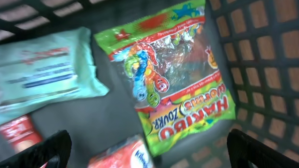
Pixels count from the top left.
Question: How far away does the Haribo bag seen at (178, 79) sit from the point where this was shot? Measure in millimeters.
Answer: 185mm from the camera.

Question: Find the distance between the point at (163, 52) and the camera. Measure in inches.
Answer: Looks like 7.0in.

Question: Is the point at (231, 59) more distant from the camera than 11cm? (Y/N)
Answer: Y

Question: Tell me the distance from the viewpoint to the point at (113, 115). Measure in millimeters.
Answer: Close to 201mm.

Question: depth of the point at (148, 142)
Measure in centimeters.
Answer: It's about 20.3cm away.

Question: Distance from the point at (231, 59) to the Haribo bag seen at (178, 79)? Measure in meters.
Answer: Close to 0.081m.

